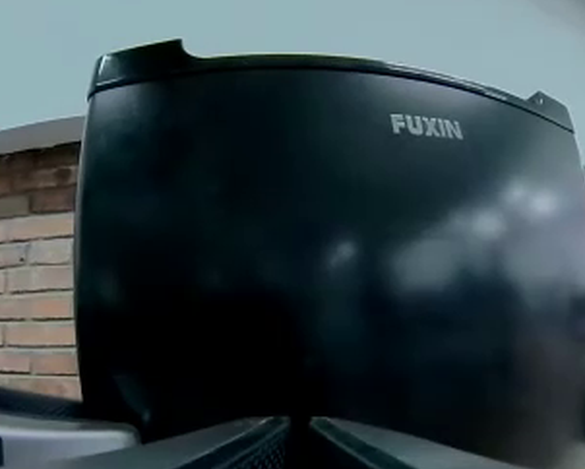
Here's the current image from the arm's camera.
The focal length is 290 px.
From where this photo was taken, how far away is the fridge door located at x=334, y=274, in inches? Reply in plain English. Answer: Seen from the camera, the fridge door located at x=334, y=274 lies at a depth of 5.9 in.
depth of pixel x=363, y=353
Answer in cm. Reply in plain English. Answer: In camera coordinates, pixel x=363, y=353 has a depth of 14.1 cm.
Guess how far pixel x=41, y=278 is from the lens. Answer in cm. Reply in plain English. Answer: The range from the camera to pixel x=41, y=278 is 53.2 cm.
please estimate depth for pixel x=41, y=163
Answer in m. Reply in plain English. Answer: The estimated depth of pixel x=41, y=163 from the camera is 0.588 m.
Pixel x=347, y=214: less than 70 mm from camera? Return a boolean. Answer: False
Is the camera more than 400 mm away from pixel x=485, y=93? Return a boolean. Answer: False
